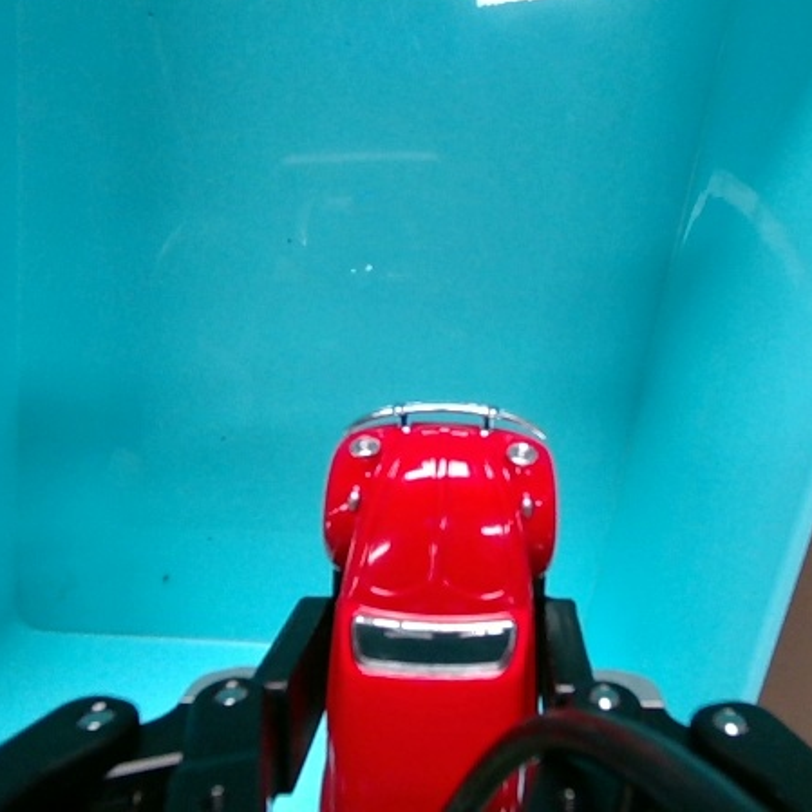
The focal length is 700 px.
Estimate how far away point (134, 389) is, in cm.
23.9
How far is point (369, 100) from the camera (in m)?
0.223
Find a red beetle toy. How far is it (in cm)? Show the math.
Pixel: (442, 490)
Opposite edges: (336, 607), (533, 608)
Span in pixels = √((533 - 336)² + (608 - 607)²) = 197 px
Actual span ≈ 3.4 cm
Depth = focal length × actual span / span in pixels = 700 × 3.4 / 197 = 12.1 cm
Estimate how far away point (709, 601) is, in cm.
19.7
